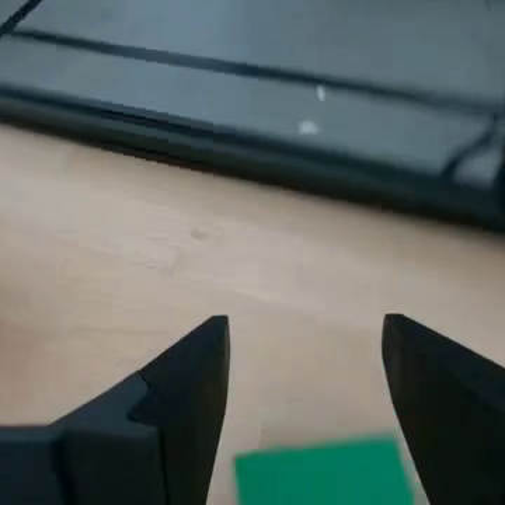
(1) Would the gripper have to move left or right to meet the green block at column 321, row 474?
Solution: right
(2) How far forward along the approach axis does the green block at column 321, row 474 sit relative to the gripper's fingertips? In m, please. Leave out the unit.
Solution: 0.023
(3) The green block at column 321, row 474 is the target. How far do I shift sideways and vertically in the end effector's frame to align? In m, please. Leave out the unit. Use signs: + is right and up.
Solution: (0.011, -0.069)
